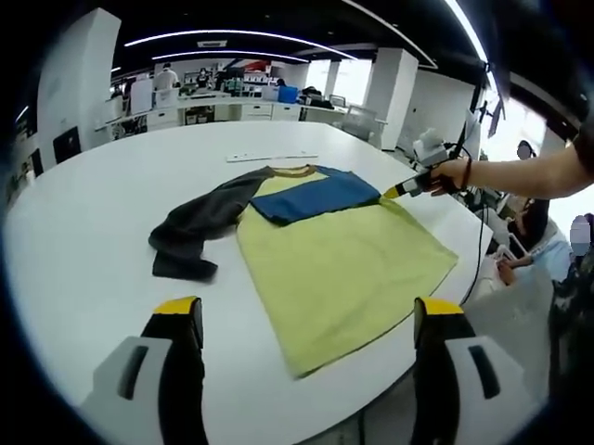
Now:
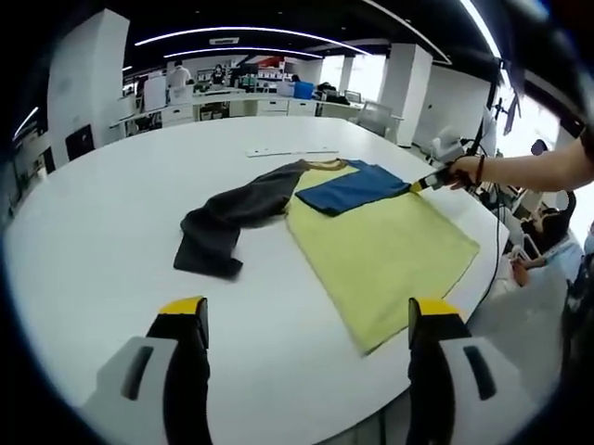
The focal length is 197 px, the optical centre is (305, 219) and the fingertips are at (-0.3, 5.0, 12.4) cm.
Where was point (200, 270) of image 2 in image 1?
[178, 276]
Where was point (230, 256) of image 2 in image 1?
[201, 263]
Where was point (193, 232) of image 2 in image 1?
[161, 245]
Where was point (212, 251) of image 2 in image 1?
[183, 260]
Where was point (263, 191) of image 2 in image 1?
[222, 199]
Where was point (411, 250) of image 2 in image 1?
[382, 260]
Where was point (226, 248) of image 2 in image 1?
[195, 256]
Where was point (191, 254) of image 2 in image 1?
[167, 262]
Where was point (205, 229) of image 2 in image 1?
[172, 241]
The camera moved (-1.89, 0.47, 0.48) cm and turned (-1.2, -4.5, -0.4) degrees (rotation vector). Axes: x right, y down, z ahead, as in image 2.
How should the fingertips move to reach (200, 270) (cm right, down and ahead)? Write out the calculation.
Same point in image 1: (178, 276)
Lens distortion: too large to triangulate
Estimated depth ≈ 22.0 cm
Right of the camera ≈ -13.4 cm
Down from the camera ≈ 6.5 cm
Offset = (right, down, depth) − fingertips = (-13.4, 6.5, 22.0) − (-0.3, 5.0, 12.4) = (-13.1, 1.5, 9.6) cm
Between the fingers? no
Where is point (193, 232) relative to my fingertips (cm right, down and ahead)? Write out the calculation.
Same point in image 1: (161, 245)
Lens distortion: too large to triangulate
Estimated depth ≈ 24.9 cm
Right of the camera ≈ -16.1 cm
Down from the camera ≈ 1.8 cm
Offset = (right, down, depth) − fingertips = (-16.1, 1.8, 24.9) − (-0.3, 5.0, 12.4) = (-15.8, -3.2, 12.5) cm
Between the fingers? no
